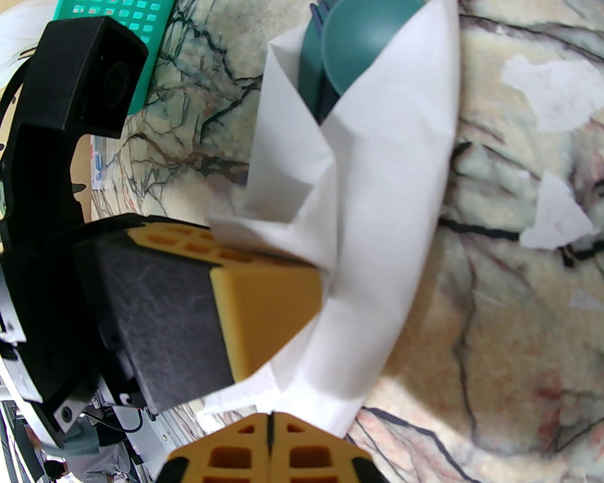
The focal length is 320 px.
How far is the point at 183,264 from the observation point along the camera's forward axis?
0.076 meters

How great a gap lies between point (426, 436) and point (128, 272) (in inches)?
4.48

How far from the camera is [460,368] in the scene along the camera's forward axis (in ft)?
0.263

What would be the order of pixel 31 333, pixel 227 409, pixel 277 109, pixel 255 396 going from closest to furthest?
pixel 31 333, pixel 277 109, pixel 255 396, pixel 227 409

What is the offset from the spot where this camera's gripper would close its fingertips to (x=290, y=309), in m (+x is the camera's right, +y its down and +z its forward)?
(0.003, -0.030, 0.003)

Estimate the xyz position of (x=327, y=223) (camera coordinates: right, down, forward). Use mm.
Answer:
(16, -6, 92)

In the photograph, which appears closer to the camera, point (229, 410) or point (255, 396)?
point (255, 396)

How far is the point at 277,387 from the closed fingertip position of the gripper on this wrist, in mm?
49

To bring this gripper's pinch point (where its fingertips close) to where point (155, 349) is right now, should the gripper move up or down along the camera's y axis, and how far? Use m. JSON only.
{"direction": "up", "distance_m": 0.019}

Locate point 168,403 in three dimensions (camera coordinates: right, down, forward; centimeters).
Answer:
(-3.3, 5.0, 8.6)

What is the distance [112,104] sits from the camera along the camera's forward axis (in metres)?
0.096

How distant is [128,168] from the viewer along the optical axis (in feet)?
0.993

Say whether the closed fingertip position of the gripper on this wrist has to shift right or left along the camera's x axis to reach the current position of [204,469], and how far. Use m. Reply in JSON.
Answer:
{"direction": "left", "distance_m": 0.017}

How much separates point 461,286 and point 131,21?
27.4 cm

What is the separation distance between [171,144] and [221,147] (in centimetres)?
7.1

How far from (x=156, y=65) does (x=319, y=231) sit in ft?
0.785

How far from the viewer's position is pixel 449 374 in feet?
0.273

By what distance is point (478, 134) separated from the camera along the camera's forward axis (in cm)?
7.0

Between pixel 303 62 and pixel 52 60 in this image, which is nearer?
pixel 52 60

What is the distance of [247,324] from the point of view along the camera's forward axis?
0.082 m

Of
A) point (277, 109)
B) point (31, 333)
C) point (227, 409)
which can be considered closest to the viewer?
point (31, 333)

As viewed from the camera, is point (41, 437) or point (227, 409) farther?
point (227, 409)

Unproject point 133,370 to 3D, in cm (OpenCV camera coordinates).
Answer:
(-4.3, 3.9, 8.4)

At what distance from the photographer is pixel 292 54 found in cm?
10.8

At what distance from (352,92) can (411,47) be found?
0.024 metres

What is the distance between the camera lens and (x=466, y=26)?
6.2cm

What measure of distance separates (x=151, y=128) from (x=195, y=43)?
89 millimetres
